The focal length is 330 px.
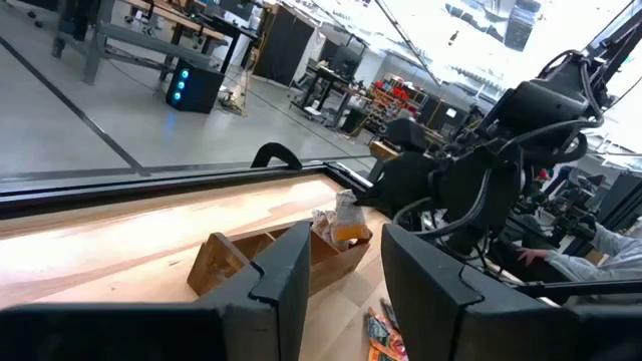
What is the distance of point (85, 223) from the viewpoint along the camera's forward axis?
0.329 m

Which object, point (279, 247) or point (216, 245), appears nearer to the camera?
point (279, 247)

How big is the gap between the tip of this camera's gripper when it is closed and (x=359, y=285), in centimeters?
39.9

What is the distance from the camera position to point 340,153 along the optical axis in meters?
4.042

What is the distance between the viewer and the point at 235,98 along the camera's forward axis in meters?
3.584

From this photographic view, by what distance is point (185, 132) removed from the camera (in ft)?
8.488

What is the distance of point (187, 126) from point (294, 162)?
2321mm

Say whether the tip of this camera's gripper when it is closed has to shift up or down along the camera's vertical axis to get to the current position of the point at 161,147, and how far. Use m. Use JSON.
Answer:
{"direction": "up", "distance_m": 0.255}

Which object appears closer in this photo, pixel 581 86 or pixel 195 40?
pixel 581 86

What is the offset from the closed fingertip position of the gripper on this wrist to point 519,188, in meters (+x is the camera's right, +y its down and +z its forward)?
(0.165, -0.014, 0.180)

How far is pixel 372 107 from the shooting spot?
14.795 feet

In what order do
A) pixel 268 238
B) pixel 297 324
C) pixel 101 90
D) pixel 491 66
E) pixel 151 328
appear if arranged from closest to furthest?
pixel 151 328, pixel 297 324, pixel 268 238, pixel 101 90, pixel 491 66

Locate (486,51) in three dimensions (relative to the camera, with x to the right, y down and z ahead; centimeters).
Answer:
(216.8, -174.9, 429.9)

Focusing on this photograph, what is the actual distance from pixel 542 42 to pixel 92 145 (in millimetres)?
4775

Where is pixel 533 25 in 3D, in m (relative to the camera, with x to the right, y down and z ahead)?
(2.562, -1.920, 3.924)

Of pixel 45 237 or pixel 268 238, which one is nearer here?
pixel 45 237

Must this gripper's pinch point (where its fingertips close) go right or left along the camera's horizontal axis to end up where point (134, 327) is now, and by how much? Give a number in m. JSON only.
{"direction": "left", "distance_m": 0.030}

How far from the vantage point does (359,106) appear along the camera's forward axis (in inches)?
177.54

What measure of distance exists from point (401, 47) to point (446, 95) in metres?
0.935

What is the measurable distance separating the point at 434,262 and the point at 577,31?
16.357 feet

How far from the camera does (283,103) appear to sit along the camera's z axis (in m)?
4.626

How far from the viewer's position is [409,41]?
4.491m

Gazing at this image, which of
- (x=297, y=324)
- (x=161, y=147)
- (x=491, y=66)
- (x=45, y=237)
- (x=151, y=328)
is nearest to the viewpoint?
(x=151, y=328)

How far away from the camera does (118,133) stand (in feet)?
6.911

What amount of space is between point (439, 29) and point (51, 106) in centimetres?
438.1

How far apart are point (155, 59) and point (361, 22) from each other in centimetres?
278.6

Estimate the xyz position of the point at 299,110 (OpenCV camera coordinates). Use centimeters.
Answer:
(-34.1, -102.2, 462.6)
